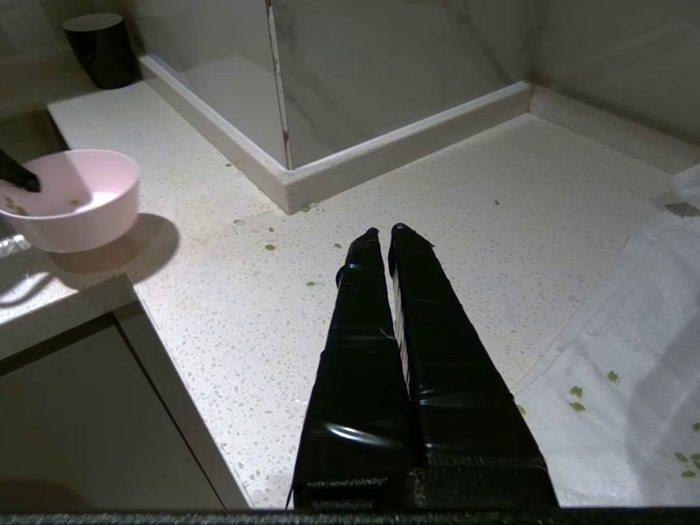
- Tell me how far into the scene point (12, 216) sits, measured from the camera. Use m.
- about 0.382 m
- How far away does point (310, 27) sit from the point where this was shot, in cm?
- about 43.8 cm
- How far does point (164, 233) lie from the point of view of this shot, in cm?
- about 50.8 cm
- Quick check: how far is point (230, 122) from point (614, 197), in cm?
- about 46.7 cm
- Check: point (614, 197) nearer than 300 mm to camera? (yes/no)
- no
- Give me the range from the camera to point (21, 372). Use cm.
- about 47.4 cm
